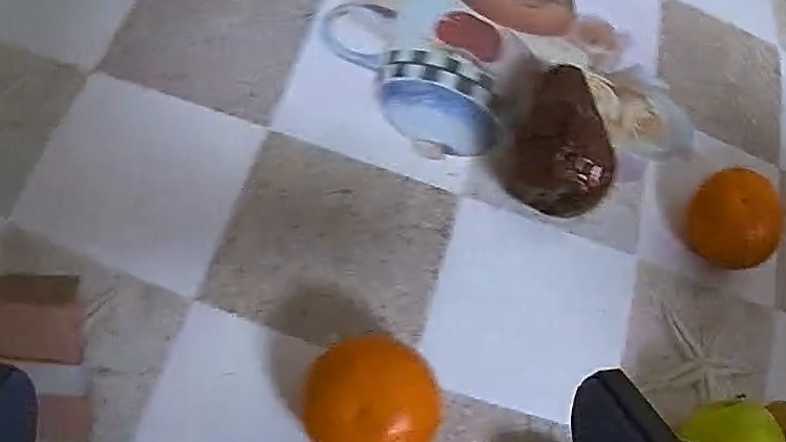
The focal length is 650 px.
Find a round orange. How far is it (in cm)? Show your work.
Pixel: (372, 392)
Opposite edges: (304, 404), (441, 404)
Span in pixels = 441 − 304 = 137 px
Real span ≈ 3.4 cm
Distance from the camera = focal length × real span ÷ span in pixels = 650 × 3.4 ÷ 137 = 16.1 cm
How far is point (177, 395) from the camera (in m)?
0.173
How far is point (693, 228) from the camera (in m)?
0.193
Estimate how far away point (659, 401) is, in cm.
17.6
